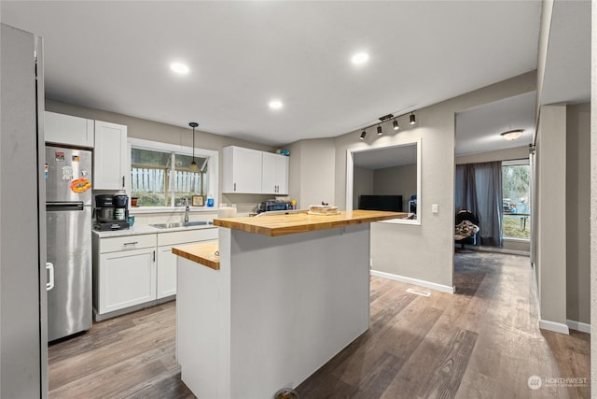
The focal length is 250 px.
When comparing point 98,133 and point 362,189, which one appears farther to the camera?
point 362,189

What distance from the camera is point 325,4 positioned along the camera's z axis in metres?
1.62

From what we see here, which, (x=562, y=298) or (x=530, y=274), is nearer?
(x=562, y=298)

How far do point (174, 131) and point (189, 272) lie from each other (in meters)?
2.99

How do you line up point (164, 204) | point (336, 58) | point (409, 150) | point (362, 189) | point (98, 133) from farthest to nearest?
point (362, 189), point (409, 150), point (164, 204), point (98, 133), point (336, 58)

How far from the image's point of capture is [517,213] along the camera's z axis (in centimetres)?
588

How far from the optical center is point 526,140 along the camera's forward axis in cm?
513

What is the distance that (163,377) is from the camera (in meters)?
1.76

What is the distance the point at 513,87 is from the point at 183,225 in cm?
464

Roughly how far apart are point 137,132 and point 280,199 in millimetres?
2650

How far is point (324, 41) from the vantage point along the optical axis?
78.4 inches

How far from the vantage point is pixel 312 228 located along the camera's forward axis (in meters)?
1.21

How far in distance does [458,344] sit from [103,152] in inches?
162

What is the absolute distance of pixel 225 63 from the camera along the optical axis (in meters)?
2.24

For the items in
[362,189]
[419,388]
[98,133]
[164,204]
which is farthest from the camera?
[362,189]

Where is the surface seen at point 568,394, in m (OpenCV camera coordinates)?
(1.77, 1.28, 1.65)

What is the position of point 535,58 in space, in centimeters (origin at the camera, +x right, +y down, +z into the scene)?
(231, -137, 244)

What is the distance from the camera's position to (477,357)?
2.01 meters

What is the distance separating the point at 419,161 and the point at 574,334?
2378mm

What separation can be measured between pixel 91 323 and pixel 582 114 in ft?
16.7

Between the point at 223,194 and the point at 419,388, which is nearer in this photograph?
the point at 419,388

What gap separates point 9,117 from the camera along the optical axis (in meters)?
0.71

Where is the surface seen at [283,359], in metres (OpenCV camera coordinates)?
(-0.10, 1.01, 1.59)
